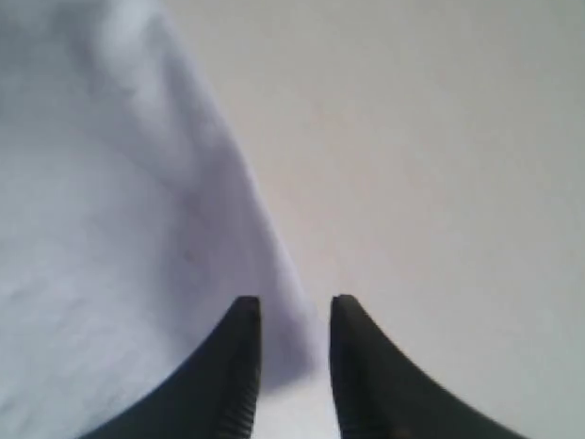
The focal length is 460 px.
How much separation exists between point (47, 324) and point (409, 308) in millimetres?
175

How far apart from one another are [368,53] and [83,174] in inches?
5.71

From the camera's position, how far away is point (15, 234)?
15.0cm

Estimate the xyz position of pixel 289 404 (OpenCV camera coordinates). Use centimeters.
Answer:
(-0.1, 8.3, 21.4)

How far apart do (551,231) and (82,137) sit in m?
0.31

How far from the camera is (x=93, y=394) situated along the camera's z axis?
167 millimetres

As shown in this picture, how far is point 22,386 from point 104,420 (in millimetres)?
31

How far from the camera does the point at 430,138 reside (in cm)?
25.6

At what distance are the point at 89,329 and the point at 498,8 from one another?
0.934 ft

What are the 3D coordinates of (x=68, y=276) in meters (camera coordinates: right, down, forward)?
(-0.076, 0.019, 0.160)

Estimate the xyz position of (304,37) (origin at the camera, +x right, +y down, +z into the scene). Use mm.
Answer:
(5, -82, 206)

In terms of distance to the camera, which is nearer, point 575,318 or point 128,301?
point 128,301

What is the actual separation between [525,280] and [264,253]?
0.670ft

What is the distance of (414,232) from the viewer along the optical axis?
0.830 ft

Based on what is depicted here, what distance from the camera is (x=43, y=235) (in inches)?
6.09

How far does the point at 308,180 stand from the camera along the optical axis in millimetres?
213

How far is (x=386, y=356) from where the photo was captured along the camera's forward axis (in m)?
0.09

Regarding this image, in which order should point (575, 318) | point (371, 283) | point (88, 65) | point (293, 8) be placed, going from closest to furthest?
point (88, 65)
point (293, 8)
point (371, 283)
point (575, 318)

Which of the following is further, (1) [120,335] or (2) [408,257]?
(2) [408,257]

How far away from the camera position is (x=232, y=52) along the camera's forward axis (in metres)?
0.19

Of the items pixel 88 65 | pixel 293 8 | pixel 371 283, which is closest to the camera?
pixel 88 65

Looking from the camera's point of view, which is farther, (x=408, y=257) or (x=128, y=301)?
(x=408, y=257)

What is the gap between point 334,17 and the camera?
215 millimetres
